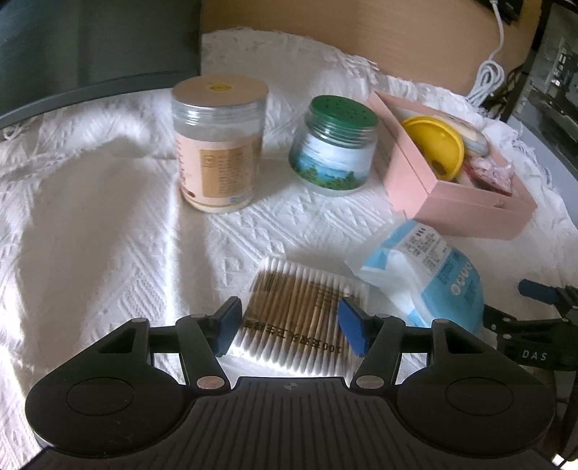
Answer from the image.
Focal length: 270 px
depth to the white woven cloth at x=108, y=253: 7.3 inches
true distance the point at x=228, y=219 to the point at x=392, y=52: 14.7 inches
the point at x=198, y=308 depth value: 6.8 inches
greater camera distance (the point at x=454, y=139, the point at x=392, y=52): the point at x=392, y=52
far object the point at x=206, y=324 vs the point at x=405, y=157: the point at x=405, y=157
